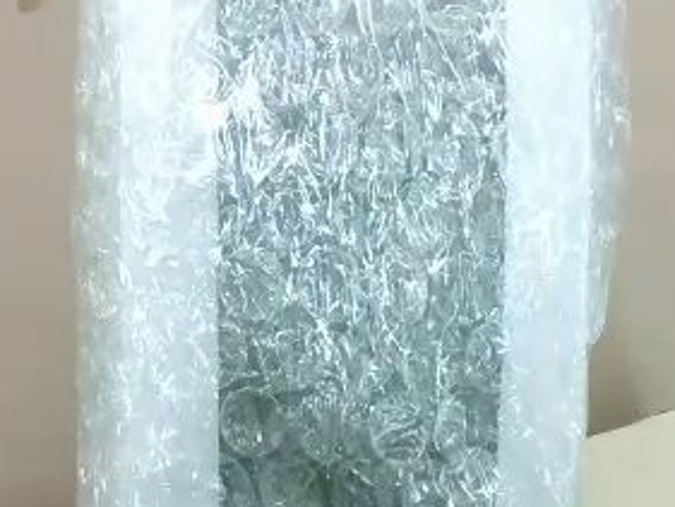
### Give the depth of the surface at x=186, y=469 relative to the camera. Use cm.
About 11 cm from the camera.

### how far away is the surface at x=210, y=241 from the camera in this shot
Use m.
It's 0.11 m away.

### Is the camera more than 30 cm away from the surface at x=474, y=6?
Nope

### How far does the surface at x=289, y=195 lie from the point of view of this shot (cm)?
It's about 11 cm away.

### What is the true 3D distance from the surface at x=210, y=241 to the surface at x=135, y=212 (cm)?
Roughly 1 cm.

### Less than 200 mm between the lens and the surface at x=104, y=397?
Yep

